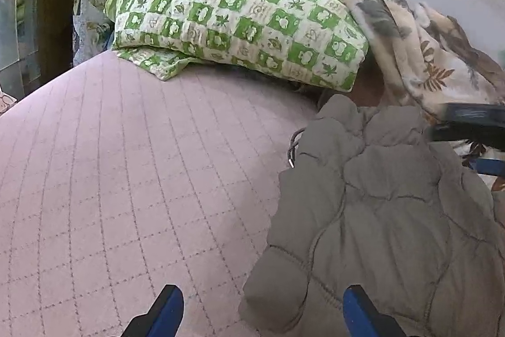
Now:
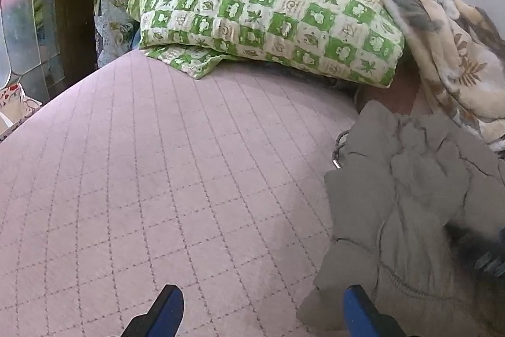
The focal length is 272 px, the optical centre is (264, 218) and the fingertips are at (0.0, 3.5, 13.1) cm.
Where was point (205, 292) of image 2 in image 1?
[154, 282]
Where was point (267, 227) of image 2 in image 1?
[216, 222]
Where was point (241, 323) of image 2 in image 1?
[188, 312]
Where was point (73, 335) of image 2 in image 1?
[32, 320]
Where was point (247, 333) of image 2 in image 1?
[193, 322]
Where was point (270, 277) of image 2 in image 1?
[217, 269]
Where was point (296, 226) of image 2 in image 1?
[245, 221]
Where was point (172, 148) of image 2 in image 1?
[133, 147]
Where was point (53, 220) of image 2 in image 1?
[19, 212]
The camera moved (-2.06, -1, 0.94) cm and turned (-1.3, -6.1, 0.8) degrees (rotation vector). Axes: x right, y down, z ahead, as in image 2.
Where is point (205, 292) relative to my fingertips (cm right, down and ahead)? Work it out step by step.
Match in image 1: (154, 282)
Lens distortion: too large to triangulate
Depth by eye ≈ 20.9 cm
Right of the camera ≈ -4.7 cm
Down from the camera ≈ 6.0 cm
From the fingertips = (right, down, depth) - fingertips = (-4.7, 6.0, 20.9) - (0.0, 3.5, 13.1) = (-4.7, 2.5, 7.8) cm
Between the fingers? no
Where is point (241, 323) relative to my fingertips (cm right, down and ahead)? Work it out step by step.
Match in image 1: (188, 312)
Lens distortion: too large to triangulate
Depth by eye ≈ 19.9 cm
Right of the camera ≈ -1.7 cm
Down from the camera ≈ 8.1 cm
From the fingertips = (right, down, depth) - fingertips = (-1.7, 8.1, 19.9) - (0.0, 3.5, 13.1) = (-1.7, 4.6, 6.8) cm
Between the fingers? no
